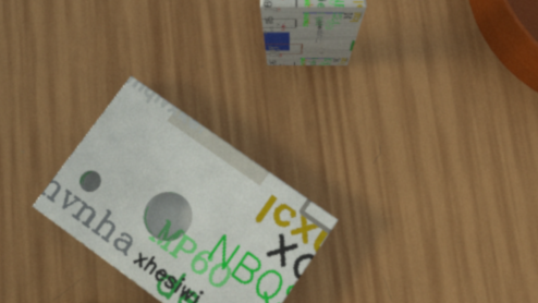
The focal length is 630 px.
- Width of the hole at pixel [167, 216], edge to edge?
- 1.9 centimetres
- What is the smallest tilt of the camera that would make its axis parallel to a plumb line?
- 8 degrees
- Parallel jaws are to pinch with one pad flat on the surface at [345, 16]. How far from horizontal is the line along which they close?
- 0 degrees
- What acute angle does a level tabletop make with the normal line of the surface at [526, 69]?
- 1 degree
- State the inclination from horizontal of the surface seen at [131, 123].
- 0 degrees
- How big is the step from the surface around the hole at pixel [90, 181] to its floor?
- 0.7 centimetres
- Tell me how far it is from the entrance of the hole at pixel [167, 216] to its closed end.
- 0.9 centimetres
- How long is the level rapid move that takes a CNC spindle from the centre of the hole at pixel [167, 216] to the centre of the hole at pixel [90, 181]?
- 3.4 centimetres
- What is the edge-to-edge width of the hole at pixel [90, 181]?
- 0.9 centimetres
